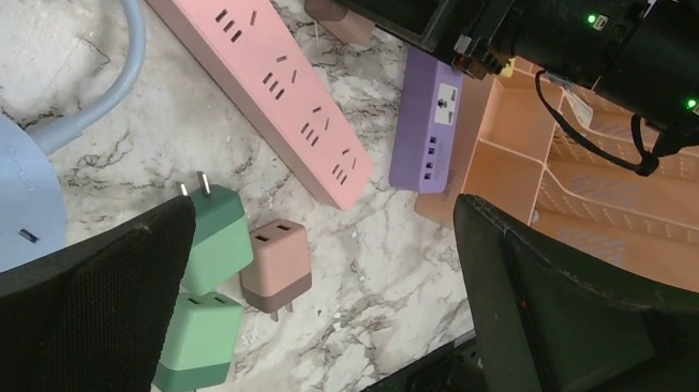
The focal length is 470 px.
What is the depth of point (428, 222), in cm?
47.4
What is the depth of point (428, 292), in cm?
49.8
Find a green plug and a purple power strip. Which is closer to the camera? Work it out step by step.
Green plug: pixel (220, 250), depth ≈ 24.5 cm
Purple power strip: pixel (431, 87), depth ≈ 38.5 cm
Compare the depths: 24.5 < 38.5
Answer: green plug
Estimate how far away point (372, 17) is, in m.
0.261
